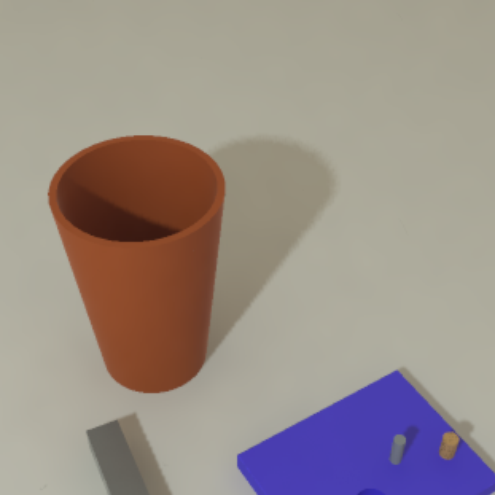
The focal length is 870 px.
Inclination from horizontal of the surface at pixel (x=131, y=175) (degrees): 84°
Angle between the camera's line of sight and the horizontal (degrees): 43°
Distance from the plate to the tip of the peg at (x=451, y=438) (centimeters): 1.0 centimeters
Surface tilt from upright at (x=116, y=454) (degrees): 90°
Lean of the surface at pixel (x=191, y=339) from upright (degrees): 6°
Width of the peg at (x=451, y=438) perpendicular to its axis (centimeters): 0.6 centimeters
